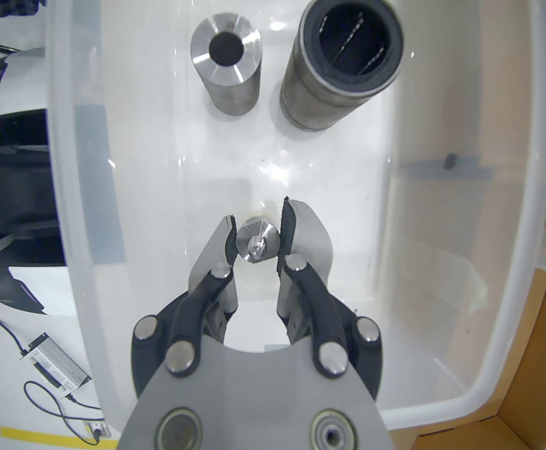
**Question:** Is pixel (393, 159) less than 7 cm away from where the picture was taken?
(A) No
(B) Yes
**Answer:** A

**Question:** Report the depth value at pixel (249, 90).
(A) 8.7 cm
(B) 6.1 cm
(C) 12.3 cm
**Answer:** C

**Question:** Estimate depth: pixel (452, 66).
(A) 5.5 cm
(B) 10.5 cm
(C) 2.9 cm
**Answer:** B

